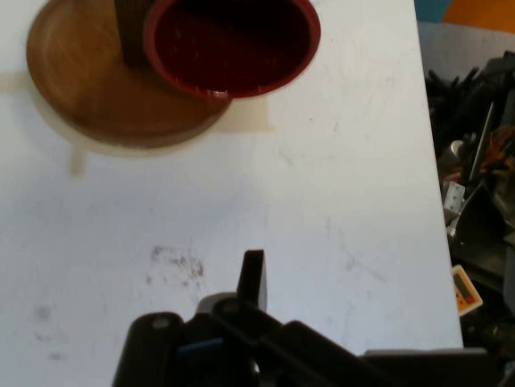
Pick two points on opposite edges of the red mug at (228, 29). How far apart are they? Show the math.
Actual size ≈ 9.6 cm
Edges: (144, 29), (319, 29)
Apparent size = 319 − 144 = 175 px
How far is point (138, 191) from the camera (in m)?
0.354
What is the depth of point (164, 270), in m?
0.334
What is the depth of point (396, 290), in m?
0.351
